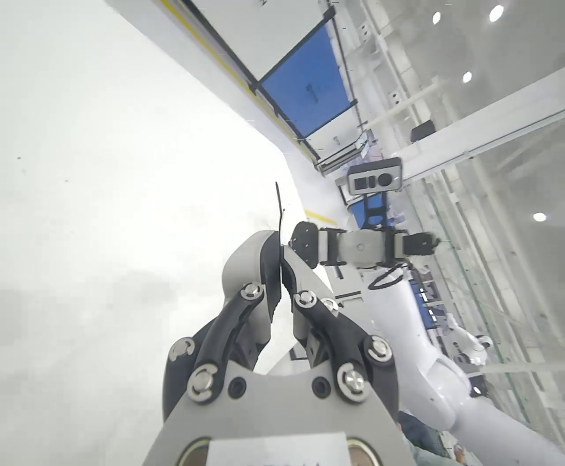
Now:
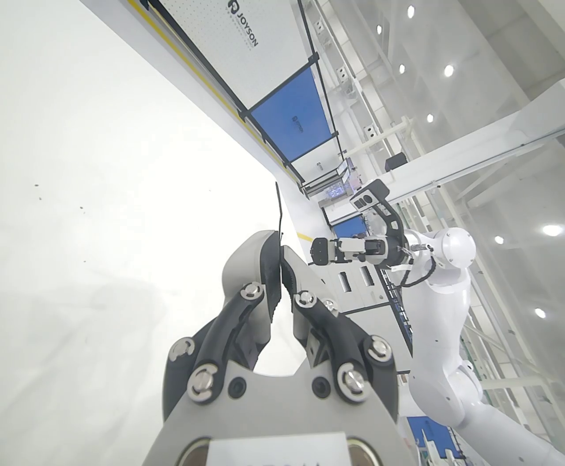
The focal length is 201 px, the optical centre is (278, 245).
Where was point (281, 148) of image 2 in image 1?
[295, 122]
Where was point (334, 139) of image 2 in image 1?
[353, 109]
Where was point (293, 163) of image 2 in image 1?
[307, 138]
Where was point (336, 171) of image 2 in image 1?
[354, 145]
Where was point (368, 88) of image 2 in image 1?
[395, 45]
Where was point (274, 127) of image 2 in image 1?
[288, 99]
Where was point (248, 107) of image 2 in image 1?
[258, 79]
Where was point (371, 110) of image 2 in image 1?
[398, 73]
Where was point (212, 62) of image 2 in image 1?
[218, 30]
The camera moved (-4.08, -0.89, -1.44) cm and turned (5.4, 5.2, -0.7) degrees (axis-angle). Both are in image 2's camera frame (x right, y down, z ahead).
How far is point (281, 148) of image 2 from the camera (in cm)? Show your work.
In image 1: (295, 122)
Lens distortion: small
Without the rotation = (295, 122) rotated by (-5.4, -5.2, 0.7) degrees = (278, 147)
Parallax in x = 278 - 281 = -3 px, too small to triangulate
Estimated depth ~ 317.2 cm
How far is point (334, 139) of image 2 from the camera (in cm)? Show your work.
In image 1: (353, 109)
Lens distortion: small
Without the rotation = (353, 109) rotated by (-5.4, -5.2, 0.7) degrees = (331, 139)
Parallax in x = 331 - 334 = -3 px, too small to triangulate
Estimated depth ~ 331.7 cm
